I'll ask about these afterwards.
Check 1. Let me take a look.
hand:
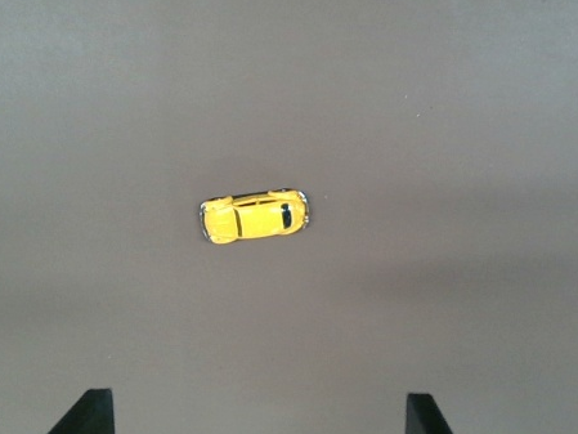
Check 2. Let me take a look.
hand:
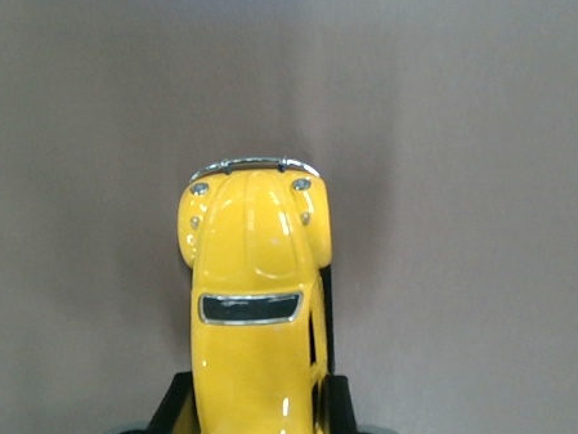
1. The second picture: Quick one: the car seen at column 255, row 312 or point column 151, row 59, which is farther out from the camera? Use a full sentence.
In terms of distance to the camera, between point column 151, row 59 and the car seen at column 255, row 312 the larger belongs to point column 151, row 59.
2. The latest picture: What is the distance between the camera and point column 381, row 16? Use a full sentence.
The distance from the camera to point column 381, row 16 is 15.6 centimeters.
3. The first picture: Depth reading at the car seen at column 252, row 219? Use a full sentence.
From where the picture was taken, the car seen at column 252, row 219 is about 50.3 centimeters away.
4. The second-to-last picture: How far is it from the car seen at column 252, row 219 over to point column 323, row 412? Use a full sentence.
distance from the car seen at column 252, row 219 to point column 323, row 412 is roughly 26.3 centimeters
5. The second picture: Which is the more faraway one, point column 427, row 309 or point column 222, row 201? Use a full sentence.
Given point column 427, row 309 and point column 222, row 201, the farther one from the lens is point column 427, row 309.
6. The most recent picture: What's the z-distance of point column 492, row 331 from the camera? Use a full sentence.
The distance between the camera and point column 492, row 331 comes out to 17.0 centimeters.
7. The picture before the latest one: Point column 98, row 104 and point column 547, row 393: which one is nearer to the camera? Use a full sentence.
Of point column 547, row 393 and point column 98, row 104, the one nearer the lens is point column 98, row 104.
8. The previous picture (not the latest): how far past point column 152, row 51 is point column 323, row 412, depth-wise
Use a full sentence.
Along the viewing axis, point column 323, row 412 lies beyond point column 152, row 51 by 9.8 centimeters.
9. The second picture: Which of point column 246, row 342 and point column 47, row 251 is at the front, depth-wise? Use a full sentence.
Weighing point column 246, row 342 against point column 47, row 251 for camera distance, the nearer is point column 246, row 342.
